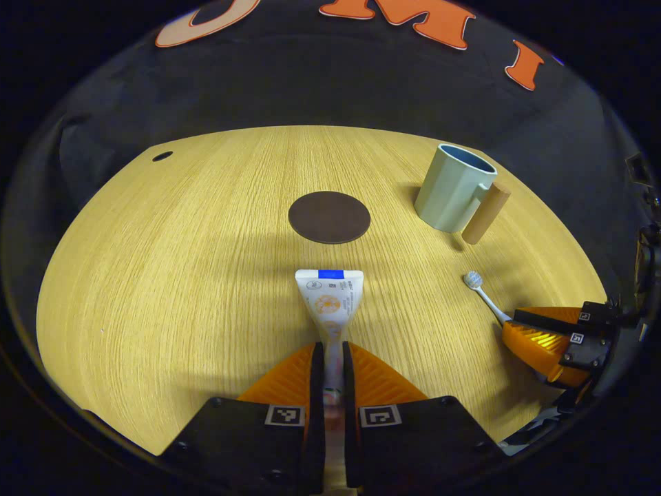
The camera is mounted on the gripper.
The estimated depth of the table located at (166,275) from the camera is 0.169 meters.
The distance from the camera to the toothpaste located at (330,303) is 0.128 meters.
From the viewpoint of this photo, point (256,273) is 0.184 meters away.
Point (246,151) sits 0.360 meters from the camera.
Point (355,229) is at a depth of 0.230 meters.
